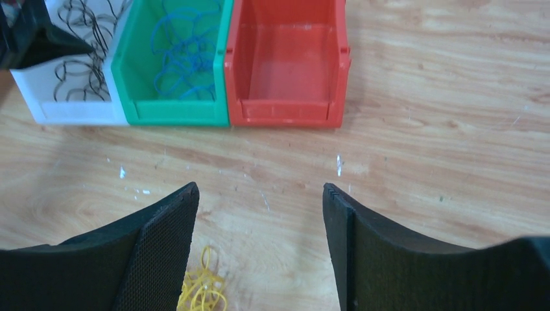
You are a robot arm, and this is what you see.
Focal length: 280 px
**Question:** the red bin near (287,53) less than 17 centimetres from the end effector fingertips
(Y/N)
**Answer:** N

**Question:** Which direction and how far sideways to align the fingertips with the green plastic bin near (191,106) in cm? Leave out the unit. Use signs: + is left.
**Answer:** +8.2

**Question:** how far ahead along the gripper direction is the green plastic bin near (191,106)
In cm, please. Leave out the unit.
**Answer:** 15.3

